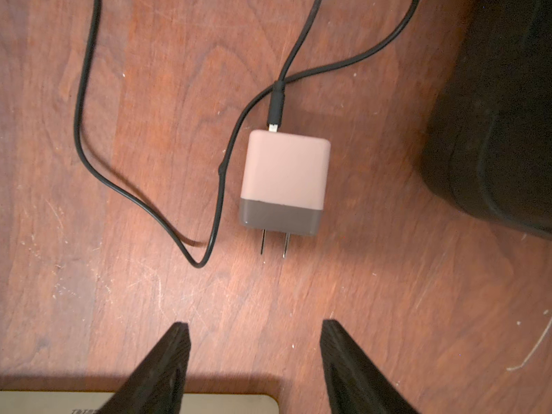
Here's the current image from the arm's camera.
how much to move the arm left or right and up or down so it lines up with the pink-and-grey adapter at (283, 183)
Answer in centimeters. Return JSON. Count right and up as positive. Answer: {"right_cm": 1.2, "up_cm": 4.5}
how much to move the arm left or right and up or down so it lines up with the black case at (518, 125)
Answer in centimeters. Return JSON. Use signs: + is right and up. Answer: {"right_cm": 8.8, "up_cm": 7.5}
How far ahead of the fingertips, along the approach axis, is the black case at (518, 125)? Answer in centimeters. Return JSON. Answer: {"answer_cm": 1.9}
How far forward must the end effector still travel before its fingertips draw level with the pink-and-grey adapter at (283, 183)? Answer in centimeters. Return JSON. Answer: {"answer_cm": 4.4}
